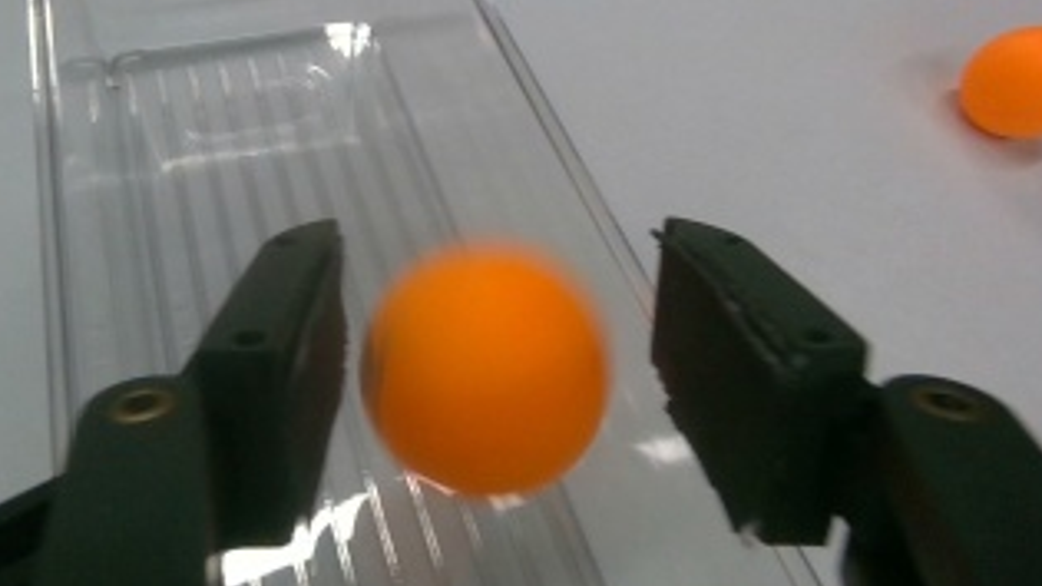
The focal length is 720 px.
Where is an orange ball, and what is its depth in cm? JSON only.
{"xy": [1030, 81], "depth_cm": 24.6}
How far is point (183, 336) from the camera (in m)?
0.189
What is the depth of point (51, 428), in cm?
17.0
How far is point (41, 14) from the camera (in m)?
0.152
